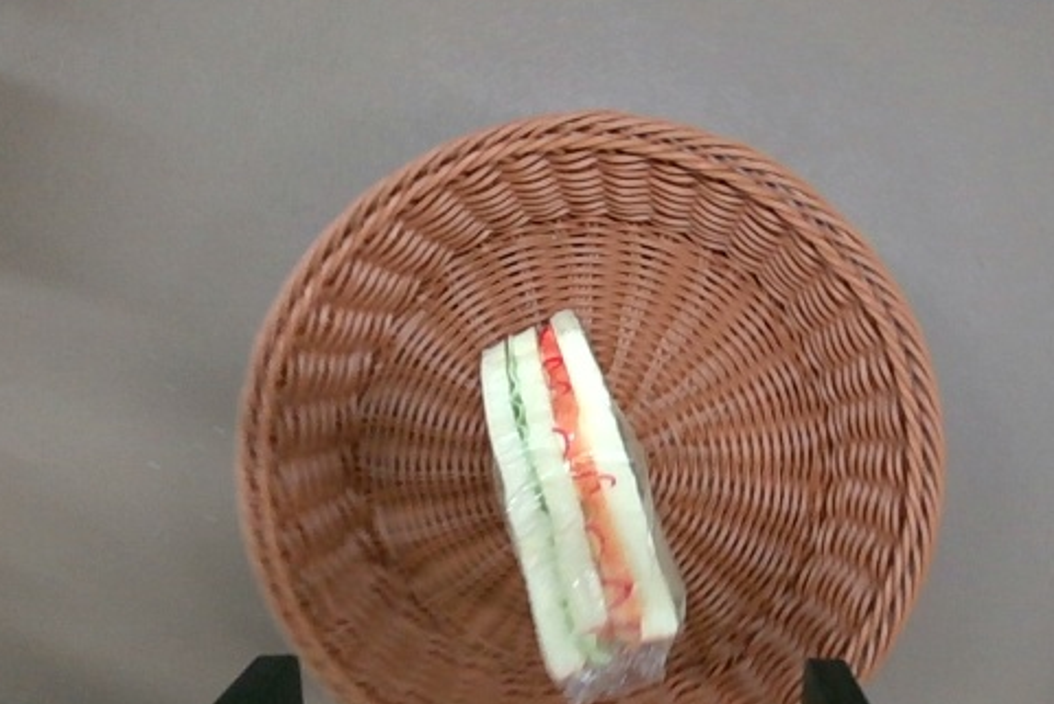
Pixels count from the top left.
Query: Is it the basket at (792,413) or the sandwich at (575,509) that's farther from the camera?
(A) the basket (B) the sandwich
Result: (A)
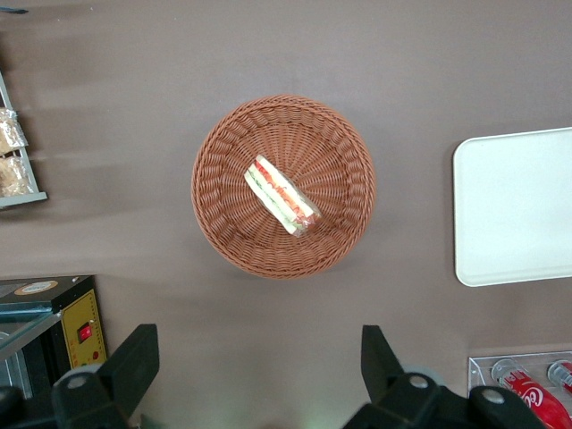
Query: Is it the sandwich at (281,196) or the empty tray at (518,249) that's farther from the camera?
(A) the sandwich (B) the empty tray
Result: (B)
